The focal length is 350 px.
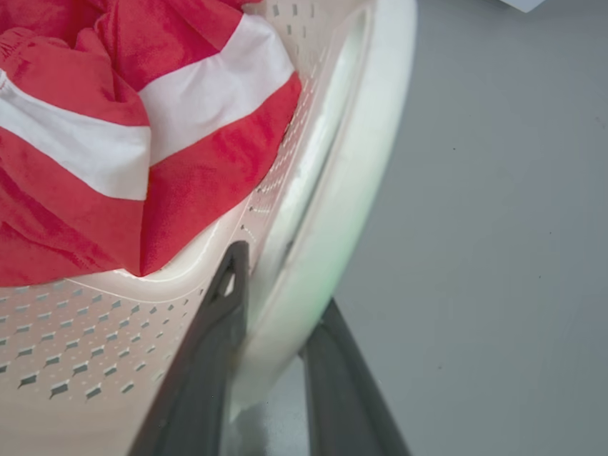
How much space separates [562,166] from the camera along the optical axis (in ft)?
1.300

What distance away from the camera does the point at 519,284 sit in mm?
390

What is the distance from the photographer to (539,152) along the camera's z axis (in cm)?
39.2

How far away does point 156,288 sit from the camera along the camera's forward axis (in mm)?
238

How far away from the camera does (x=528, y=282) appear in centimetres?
39.1

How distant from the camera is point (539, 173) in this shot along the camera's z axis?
0.393m

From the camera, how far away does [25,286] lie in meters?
0.206

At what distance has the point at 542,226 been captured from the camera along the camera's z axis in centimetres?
39.2
